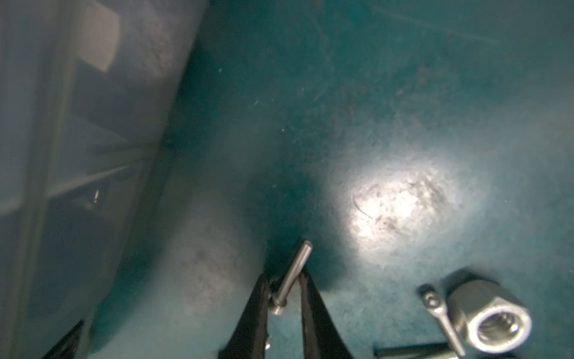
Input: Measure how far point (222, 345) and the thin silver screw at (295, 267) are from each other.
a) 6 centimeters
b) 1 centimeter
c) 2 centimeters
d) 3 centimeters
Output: a)
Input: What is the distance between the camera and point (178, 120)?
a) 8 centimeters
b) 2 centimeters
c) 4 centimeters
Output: a)
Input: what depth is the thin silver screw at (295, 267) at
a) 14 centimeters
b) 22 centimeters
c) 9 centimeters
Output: c)
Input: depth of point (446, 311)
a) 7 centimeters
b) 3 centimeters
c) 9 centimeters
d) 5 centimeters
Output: c)
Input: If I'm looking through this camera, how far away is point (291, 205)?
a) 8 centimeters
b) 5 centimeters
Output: a)
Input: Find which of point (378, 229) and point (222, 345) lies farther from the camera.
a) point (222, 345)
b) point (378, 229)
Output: a)
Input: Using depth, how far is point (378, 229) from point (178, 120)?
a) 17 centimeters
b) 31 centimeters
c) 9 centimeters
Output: c)
